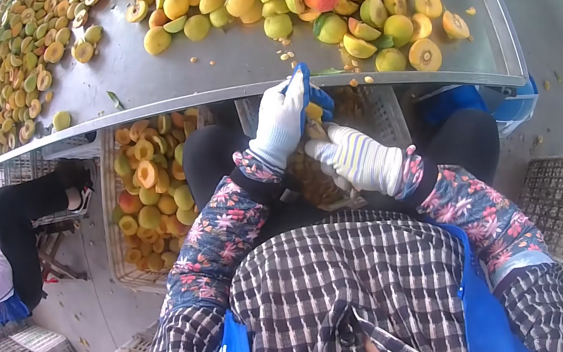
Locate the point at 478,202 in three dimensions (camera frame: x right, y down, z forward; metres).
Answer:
(0.236, 0.032, 0.268)

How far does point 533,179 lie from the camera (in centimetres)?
71.7

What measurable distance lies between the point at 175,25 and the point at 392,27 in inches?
17.35

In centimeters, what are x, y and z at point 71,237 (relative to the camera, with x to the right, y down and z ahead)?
(-100.5, 28.3, 100.0)

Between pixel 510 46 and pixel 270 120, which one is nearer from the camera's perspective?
pixel 270 120

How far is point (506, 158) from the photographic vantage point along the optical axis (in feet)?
2.65

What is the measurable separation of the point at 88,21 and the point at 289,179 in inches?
29.84

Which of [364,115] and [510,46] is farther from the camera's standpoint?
[364,115]

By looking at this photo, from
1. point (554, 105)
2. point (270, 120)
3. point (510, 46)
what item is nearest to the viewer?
point (270, 120)

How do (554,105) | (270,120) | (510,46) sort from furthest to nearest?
1. (554,105)
2. (510,46)
3. (270,120)

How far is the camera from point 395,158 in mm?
303

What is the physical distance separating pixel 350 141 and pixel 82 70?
0.71m

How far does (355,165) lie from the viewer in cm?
31.1

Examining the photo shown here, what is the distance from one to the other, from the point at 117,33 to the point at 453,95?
91.0 centimetres

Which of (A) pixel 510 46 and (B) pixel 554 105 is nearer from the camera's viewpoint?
(A) pixel 510 46

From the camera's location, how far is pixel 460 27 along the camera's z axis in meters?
0.41

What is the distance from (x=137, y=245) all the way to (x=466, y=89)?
1052 mm

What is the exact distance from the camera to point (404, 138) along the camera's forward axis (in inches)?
23.16

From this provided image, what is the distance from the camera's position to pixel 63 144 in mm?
801

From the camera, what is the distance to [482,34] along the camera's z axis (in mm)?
440

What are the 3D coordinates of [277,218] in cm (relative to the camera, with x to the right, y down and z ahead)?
(-0.7, 6.4, 41.3)

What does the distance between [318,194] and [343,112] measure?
0.897 ft

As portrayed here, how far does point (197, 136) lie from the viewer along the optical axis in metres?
0.44
